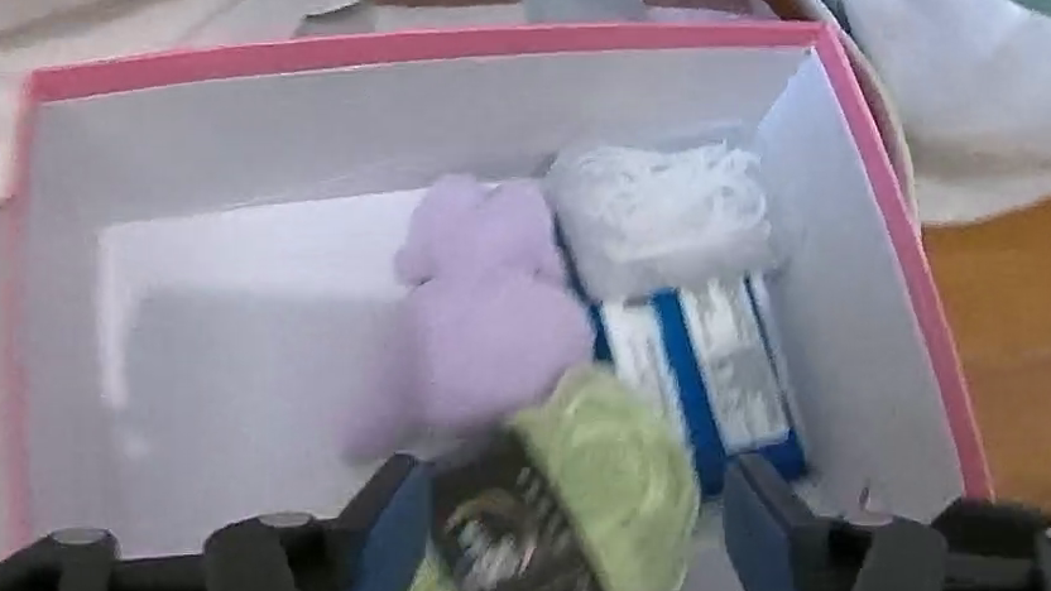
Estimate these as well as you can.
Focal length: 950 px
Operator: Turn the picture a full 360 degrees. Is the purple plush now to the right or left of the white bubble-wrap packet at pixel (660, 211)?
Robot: Left
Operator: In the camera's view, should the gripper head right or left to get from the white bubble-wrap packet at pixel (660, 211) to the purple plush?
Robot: Left
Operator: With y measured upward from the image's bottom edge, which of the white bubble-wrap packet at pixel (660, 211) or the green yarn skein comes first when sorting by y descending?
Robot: The white bubble-wrap packet
